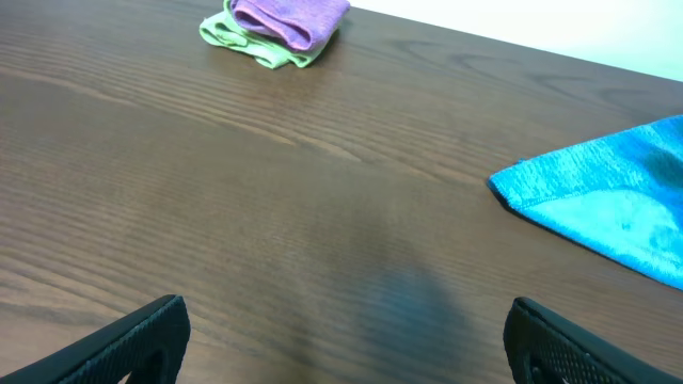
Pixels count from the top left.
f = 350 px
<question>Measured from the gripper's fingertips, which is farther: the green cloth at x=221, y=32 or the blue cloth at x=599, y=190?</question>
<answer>The green cloth.</answer>
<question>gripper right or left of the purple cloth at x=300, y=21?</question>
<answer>Right.</answer>
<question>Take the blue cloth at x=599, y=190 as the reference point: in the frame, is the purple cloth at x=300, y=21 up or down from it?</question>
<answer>Up.</answer>
